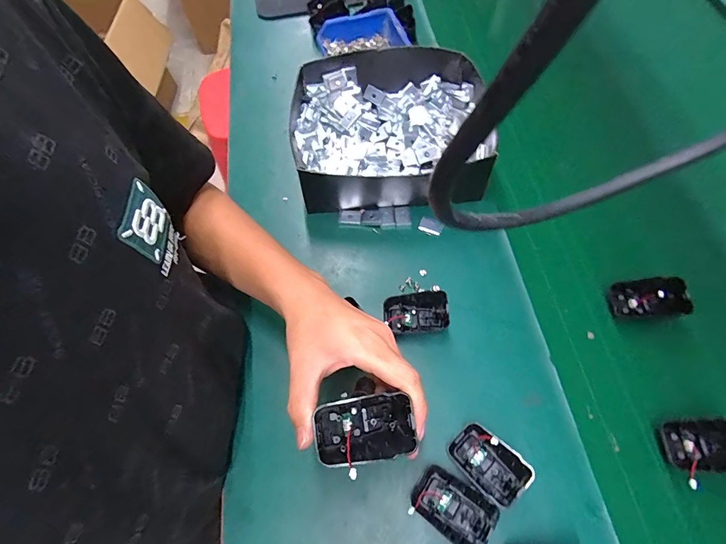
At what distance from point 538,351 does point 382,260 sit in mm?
200

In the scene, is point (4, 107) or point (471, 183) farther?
point (471, 183)

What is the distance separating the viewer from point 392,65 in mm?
545

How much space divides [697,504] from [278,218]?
1.737ft

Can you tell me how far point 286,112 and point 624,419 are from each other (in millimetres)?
587

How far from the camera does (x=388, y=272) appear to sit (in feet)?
1.525

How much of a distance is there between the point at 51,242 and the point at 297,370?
0.545ft

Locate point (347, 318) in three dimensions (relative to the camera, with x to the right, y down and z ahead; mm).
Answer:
(-12, 36, 297)

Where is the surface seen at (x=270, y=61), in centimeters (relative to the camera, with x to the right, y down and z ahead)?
(-15.7, -35.7, 65.5)

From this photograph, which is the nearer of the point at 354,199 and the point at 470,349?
the point at 470,349

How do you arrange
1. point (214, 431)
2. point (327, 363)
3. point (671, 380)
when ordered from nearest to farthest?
1. point (327, 363)
2. point (214, 431)
3. point (671, 380)

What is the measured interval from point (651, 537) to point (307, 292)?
377 mm

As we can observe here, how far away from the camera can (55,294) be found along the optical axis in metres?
0.183

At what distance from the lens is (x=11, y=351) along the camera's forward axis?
167mm

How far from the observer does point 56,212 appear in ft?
0.612

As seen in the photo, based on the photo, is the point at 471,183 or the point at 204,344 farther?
the point at 471,183

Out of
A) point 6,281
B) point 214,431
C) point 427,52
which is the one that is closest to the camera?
point 6,281

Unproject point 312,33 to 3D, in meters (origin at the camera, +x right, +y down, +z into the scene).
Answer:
(-0.088, -0.420, 0.681)

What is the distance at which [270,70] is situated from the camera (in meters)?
0.645

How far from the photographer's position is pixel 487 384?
0.402 meters

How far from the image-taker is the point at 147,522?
0.249 metres

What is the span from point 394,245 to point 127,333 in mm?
325

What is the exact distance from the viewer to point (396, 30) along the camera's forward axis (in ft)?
1.944
